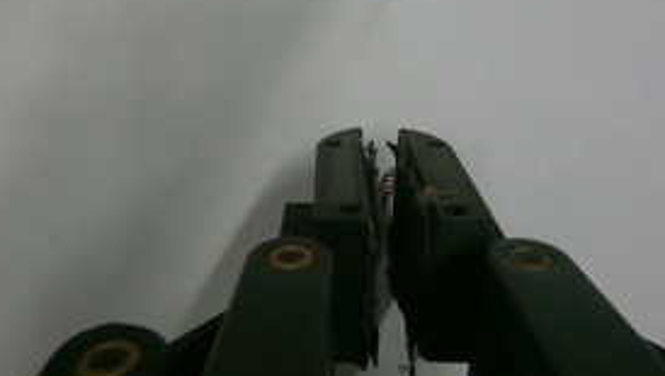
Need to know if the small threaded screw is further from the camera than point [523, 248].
yes
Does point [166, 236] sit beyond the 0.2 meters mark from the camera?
no
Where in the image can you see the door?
not visible
